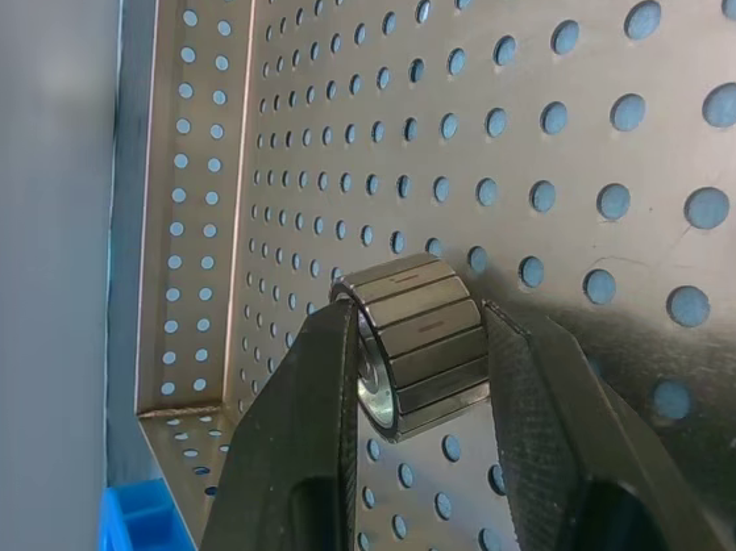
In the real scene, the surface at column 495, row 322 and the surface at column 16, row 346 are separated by 20 inches, point to point.
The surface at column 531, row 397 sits 3 inches from the camera.
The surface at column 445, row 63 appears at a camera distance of 5 inches.
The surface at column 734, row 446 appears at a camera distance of 3 inches.
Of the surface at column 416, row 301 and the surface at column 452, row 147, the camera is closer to the surface at column 416, row 301.
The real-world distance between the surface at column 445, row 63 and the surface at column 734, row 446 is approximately 4 inches.
